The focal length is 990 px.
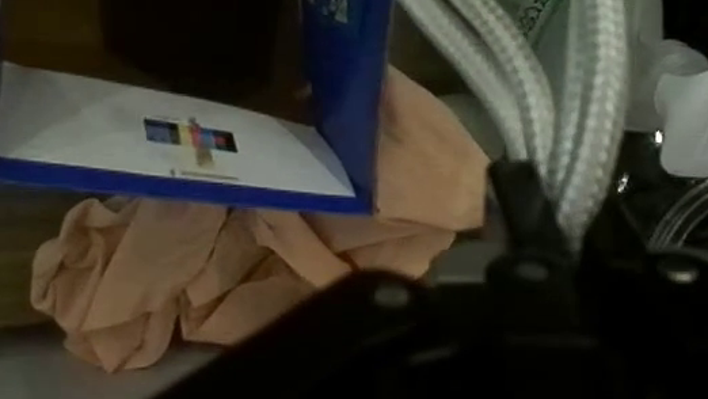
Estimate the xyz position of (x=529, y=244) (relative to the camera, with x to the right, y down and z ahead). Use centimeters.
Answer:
(2.4, 0.6, 13.9)

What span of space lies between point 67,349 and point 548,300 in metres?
0.608

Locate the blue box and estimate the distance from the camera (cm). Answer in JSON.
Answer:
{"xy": [353, 121], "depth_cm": 44.5}

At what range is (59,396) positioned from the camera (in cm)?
64.9

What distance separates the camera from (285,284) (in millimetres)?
677

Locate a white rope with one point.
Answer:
[601, 18]

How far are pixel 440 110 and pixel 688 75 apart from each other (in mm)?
146

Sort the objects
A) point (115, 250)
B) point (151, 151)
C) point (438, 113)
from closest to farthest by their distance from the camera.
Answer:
point (151, 151) → point (438, 113) → point (115, 250)

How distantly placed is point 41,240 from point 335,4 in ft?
1.025

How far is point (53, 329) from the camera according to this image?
70.1cm

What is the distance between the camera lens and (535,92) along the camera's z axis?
174mm

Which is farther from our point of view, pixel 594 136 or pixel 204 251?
pixel 204 251

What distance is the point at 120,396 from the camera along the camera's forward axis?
2.153ft

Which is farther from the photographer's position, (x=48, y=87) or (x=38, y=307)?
(x=38, y=307)

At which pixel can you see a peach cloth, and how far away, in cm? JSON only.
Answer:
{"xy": [147, 276], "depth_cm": 64.3}

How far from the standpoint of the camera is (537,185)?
0.158 metres

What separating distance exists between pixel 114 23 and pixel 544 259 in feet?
1.650

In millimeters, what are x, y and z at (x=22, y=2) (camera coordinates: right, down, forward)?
(-192, -115, 571)

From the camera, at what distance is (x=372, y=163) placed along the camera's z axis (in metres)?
0.437

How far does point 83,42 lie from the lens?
592mm
